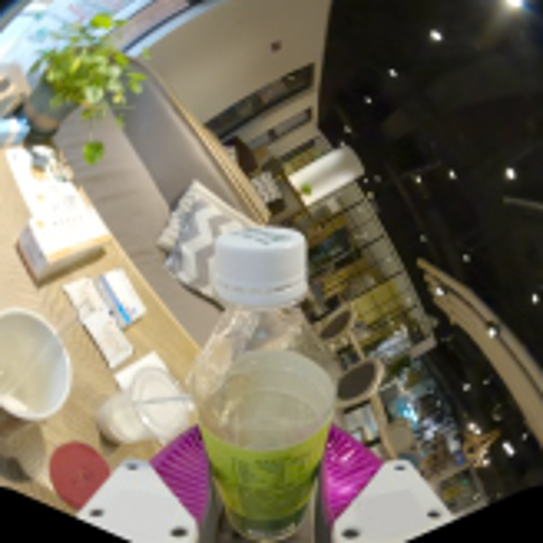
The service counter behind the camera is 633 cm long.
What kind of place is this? A café or lounge-like indoor space
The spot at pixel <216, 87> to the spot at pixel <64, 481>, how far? 3.13m
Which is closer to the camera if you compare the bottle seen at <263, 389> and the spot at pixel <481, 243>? the bottle seen at <263, 389>
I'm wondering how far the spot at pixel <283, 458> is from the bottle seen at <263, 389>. 0.03m
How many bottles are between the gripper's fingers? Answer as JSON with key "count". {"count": 1}
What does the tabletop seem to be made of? Light wood
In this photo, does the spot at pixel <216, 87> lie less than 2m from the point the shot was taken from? no
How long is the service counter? The service counter is 633 cm long.
